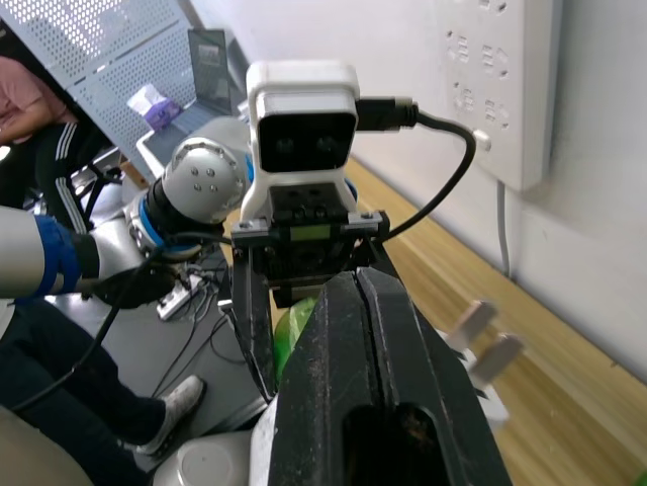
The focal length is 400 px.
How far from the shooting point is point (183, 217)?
0.979ft

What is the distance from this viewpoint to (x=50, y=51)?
1.025m

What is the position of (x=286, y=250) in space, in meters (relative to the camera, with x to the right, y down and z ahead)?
(-0.018, 0.004, 0.190)

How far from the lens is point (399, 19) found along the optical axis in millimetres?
347

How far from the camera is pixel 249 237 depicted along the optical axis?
0.178 metres

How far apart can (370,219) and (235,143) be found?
5.17 inches

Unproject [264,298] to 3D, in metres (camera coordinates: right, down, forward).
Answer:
(-0.025, 0.023, 0.164)

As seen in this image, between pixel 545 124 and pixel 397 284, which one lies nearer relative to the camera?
pixel 397 284

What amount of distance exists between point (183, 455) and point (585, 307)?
0.430 metres

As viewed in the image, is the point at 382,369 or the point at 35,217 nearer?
the point at 382,369

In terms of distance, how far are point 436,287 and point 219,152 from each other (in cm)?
31.7

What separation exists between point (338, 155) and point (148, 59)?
3.901 feet

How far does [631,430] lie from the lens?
0.323 m

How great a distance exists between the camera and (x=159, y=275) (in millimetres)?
349

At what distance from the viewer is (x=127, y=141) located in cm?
119.1

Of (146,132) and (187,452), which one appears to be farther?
(146,132)

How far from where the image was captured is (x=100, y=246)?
32.1 centimetres

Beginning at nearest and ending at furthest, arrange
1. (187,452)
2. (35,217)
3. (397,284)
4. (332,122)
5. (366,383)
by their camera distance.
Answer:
(366,383)
(397,284)
(332,122)
(35,217)
(187,452)

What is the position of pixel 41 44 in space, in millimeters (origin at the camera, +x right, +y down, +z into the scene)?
(-729, -511, 1013)

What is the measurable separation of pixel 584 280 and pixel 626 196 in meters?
0.108

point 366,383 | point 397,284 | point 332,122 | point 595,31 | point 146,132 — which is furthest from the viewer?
point 146,132

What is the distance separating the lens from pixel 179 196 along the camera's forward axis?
0.286 m

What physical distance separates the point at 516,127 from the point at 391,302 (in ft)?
0.734
